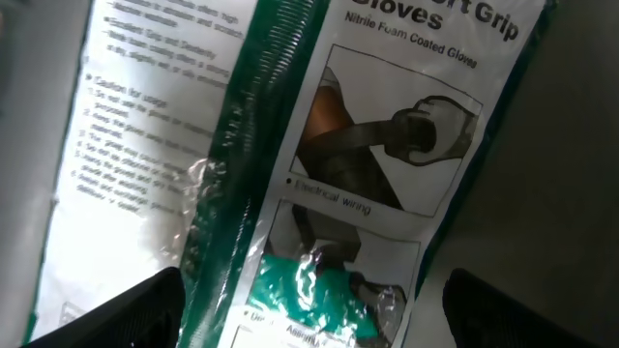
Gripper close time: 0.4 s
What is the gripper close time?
0.4 s
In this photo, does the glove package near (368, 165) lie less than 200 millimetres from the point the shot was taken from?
yes
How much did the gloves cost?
The photo doesn't show a price, so I can't tell.
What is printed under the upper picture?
The words "Electrical wiring"
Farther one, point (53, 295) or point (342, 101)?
point (53, 295)
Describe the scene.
A shiny plastic package with green and white printing lies at an angle, seen close up. It has lines of small text on the left and pictures of hands at work on the right. Two dark gripper fingers show at the bottom edge.
